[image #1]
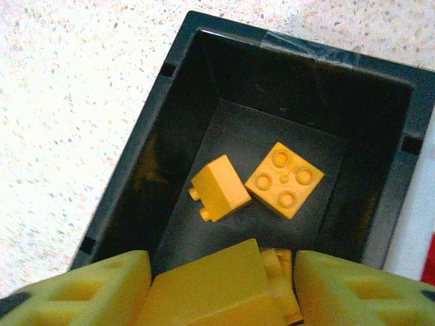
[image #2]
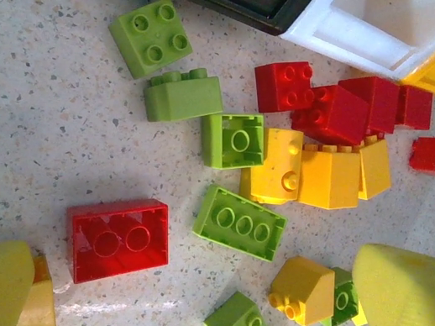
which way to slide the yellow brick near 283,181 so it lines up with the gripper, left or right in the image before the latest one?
left
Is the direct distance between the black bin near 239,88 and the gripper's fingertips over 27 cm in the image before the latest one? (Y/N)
N
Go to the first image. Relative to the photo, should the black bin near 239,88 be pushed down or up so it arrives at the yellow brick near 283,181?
down
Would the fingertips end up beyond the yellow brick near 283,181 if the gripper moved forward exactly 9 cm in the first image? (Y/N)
Y
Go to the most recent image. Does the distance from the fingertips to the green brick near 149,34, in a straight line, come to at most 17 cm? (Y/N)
Y
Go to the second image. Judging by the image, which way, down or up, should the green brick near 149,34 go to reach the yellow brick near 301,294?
down
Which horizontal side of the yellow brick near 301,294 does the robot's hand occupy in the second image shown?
left
